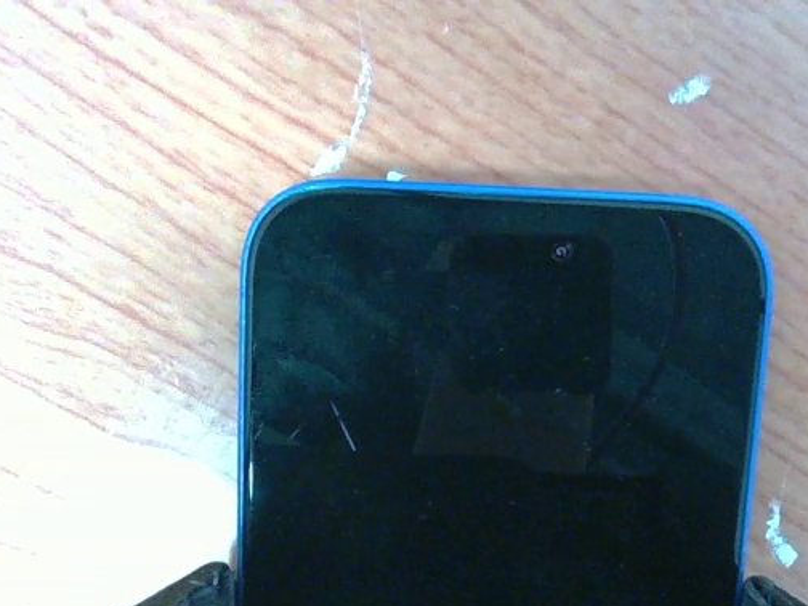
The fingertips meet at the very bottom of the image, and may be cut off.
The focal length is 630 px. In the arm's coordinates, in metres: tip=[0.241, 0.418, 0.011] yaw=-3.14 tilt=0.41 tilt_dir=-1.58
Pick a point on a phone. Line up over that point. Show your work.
Phone: at (502, 383)
Going straight down, the gripper lands at: (488, 595)
Offset right in the image ~ 0.002 m
Offset up in the image ~ 0.033 m
Image right, in the arm's axes = (cos(yaw), sin(yaw)) = (cos(-3.14), sin(-3.14)) = (-1.000, -0.002)
Image up, in the arm's axes = (-sin(yaw), cos(yaw)) = (0.002, -1.000)
Move = offset right * image right + offset up * image up = 0.002 * (-1.000, -0.002) + 0.033 * (0.002, -1.000) = (-0.002, -0.033) m
New position = tip + move = (0.241, 0.418) + (-0.002, -0.033) = (0.239, 0.385) m
Length of the move = sqrt((-0.002)**2 + (-0.033)**2) = 0.033 m
Lined up to begin with (within 0.02 m)? 0.033 >= 0.02, so no
